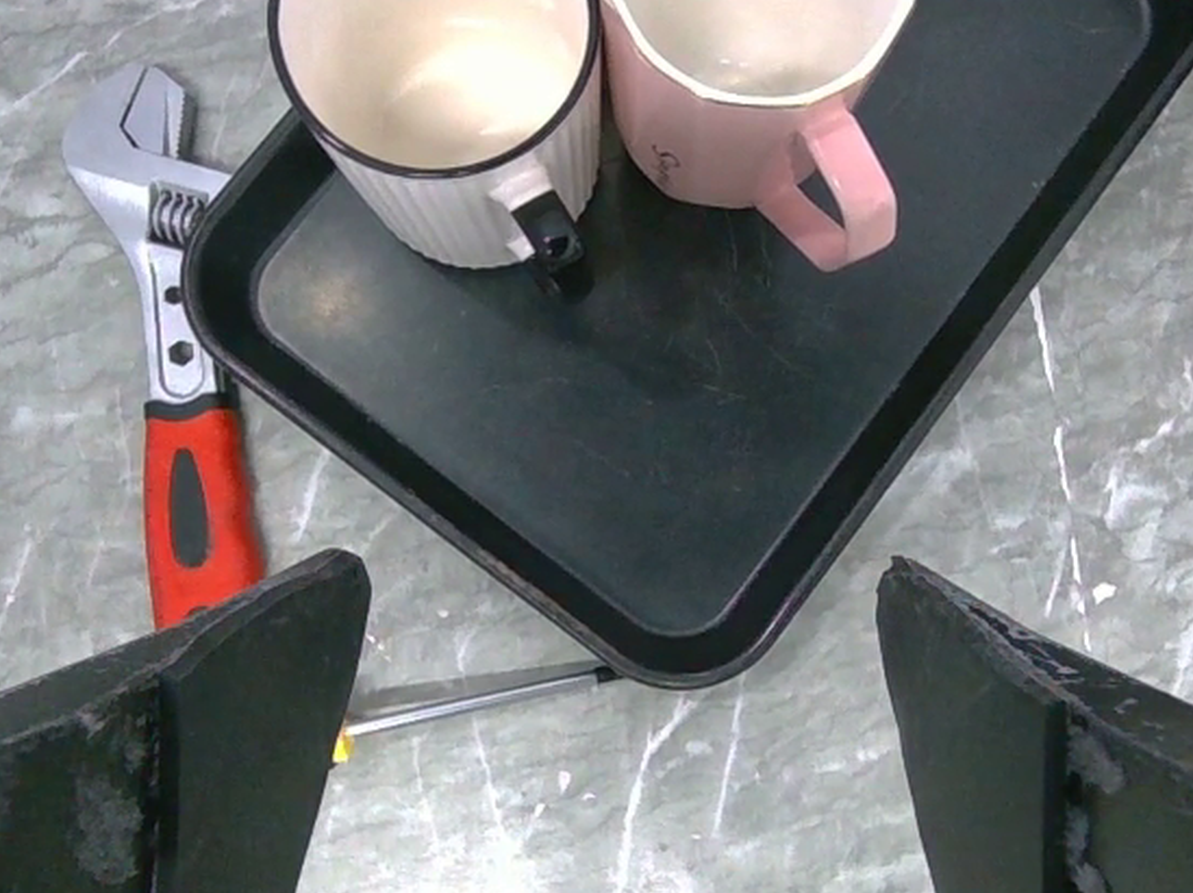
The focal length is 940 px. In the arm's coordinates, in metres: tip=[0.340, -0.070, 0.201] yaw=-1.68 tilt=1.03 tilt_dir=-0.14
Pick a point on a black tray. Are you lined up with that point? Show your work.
Black tray: pixel (648, 442)
Spot straight below the gripper: (612, 585)
Gap right in the image ≈ 0.013 m
Gap up in the image ≈ 0.051 m
Image right, in the arm's axes = (cos(yaw), sin(yaw)) = (cos(-1.68), sin(-1.68)) = (-0.109, -0.994)
Image up, in the arm's axes = (-sin(yaw), cos(yaw)) = (0.994, -0.109)
Move = gap right × image right + gap up × image up = 0.013 × (-0.109, -0.994) + 0.051 × (0.994, -0.109) = (0.049, -0.018) m
New position = tip + move = (0.340, -0.070) + (0.049, -0.018) = (0.389, -0.088) m
Length of the move = √(0.049² + (-0.018)²) = 0.052 m
Lined up (within 0.02 m)? 0.052 ≥ 0.02, so no
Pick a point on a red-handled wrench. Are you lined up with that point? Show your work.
Red-handled wrench: pixel (148, 192)
Spot straight below the gripper: (612, 585)
Gap right in the image ≈ -0.165 m
Gap up in the image ≈ 0.134 m
Image right, in the arm's axes = (cos(yaw), sin(yaw)) = (cos(-1.68), sin(-1.68)) = (-0.109, -0.994)
Image up, in the arm's axes = (-sin(yaw), cos(yaw)) = (0.994, -0.109)
Move = gap right × image right + gap up × image up = -0.165 × (-0.109, -0.994) + 0.134 × (0.994, -0.109) = (0.151, 0.149) m
New position = tip + move = (0.340, -0.070) + (0.151, 0.149) = (0.491, 0.079) m
Length of the move = √(0.151² + 0.149²) = 0.212 m
Lined up (within 0.02 m)? 0.212 ≥ 0.02, so no
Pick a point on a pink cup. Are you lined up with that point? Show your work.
Pink cup: pixel (750, 18)
Spot straight below the gripper: (612, 585)
Gap right in the image ≈ 0.037 m
Gap up in the image ≈ 0.165 m
Image right, in the arm's axes = (cos(yaw), sin(yaw)) = (cos(-1.68), sin(-1.68)) = (-0.109, -0.994)
Image up, in the arm's axes = (-sin(yaw), cos(yaw)) = (0.994, -0.109)
Move = gap right × image right + gap up × image up = 0.037 × (-0.109, -0.994) + 0.165 × (0.994, -0.109) = (0.160, -0.055) m
New position = tip + move = (0.340, -0.070) + (0.160, -0.055) = (0.500, -0.125) m
Length of the move = √(0.160² + (-0.055)²) = 0.169 m
Lined up (within 0.02 m)? 0.169 ≥ 0.02, so no
